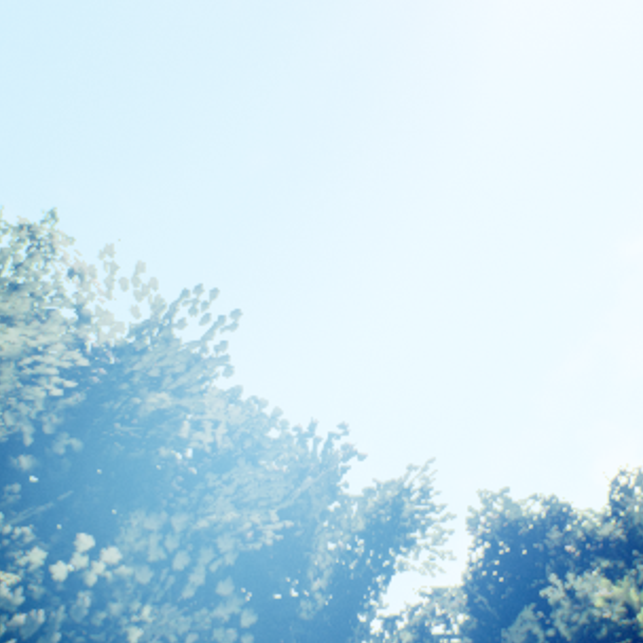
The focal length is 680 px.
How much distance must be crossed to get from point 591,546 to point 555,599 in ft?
29.0

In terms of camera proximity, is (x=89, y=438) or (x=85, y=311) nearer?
(x=89, y=438)

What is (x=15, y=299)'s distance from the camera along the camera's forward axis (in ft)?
75.4

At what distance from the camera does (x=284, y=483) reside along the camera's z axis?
91.0 ft

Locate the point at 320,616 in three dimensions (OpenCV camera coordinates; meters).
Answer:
(0.00, 14.07, 31.30)

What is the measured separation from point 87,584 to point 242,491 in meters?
9.52

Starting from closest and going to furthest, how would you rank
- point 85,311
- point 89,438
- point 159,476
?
point 89,438 → point 159,476 → point 85,311

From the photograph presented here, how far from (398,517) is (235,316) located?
44.5 feet

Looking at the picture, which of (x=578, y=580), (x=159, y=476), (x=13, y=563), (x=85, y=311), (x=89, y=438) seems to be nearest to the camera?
(x=13, y=563)

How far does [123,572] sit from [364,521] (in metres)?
19.4

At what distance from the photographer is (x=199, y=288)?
30.1m

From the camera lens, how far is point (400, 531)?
32853mm

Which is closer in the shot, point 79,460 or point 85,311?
point 79,460

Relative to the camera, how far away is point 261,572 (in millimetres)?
29132

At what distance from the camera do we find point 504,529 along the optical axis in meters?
54.2

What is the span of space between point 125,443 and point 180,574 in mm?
5107

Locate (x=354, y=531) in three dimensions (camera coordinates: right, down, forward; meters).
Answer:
(1.78, 11.04, 34.60)

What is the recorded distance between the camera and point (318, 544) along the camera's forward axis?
1271 inches

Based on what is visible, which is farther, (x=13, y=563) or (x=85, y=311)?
(x=85, y=311)

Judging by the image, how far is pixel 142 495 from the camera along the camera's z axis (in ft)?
85.2

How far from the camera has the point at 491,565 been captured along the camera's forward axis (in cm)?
5224

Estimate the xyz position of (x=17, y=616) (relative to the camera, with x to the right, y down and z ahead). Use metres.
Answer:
(-6.73, 6.60, 14.96)

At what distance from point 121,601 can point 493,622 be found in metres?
37.6
